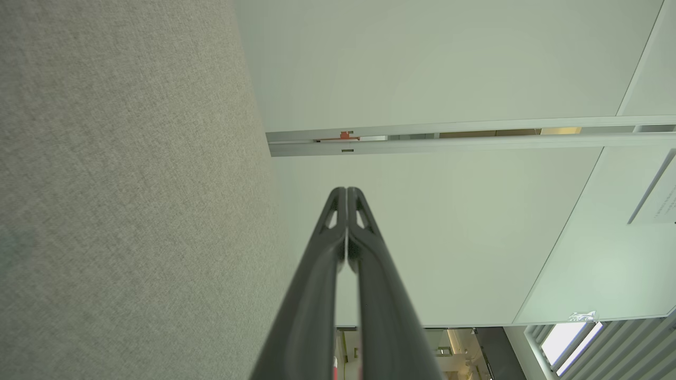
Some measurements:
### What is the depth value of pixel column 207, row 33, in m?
0.254 m

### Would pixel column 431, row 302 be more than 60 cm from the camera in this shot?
yes

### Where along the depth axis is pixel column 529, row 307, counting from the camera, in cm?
110.3 cm

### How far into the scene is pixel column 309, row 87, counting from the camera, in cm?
67.2 cm

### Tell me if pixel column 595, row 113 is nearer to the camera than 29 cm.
no

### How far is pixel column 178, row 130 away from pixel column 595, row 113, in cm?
95.7 cm

